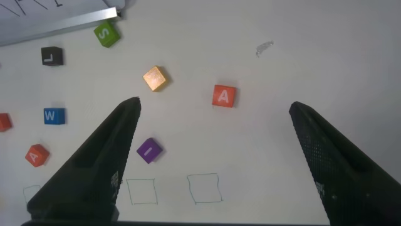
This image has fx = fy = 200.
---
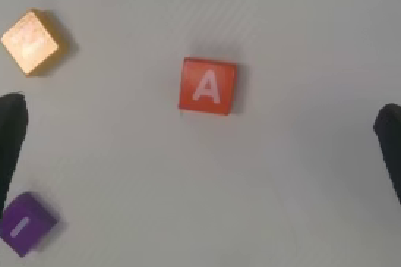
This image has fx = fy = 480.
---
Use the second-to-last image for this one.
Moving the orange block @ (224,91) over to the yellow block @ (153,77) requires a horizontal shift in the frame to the left.
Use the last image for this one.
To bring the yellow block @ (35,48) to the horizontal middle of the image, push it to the right.
